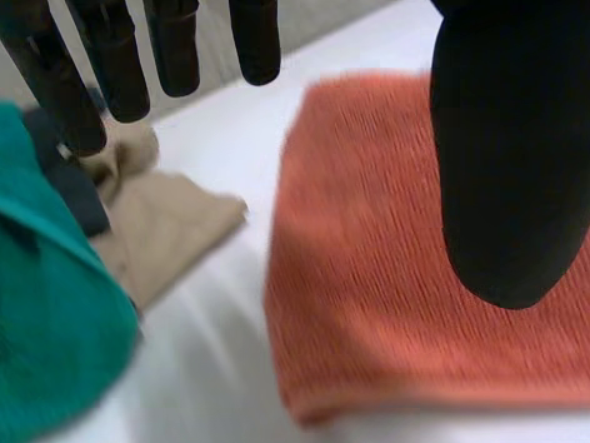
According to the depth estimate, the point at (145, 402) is 8.6 inches from the camera.
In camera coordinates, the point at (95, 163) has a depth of 14.8 inches.
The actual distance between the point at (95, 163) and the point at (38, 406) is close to 8.4 inches.
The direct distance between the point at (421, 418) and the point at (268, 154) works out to 10.6 inches.
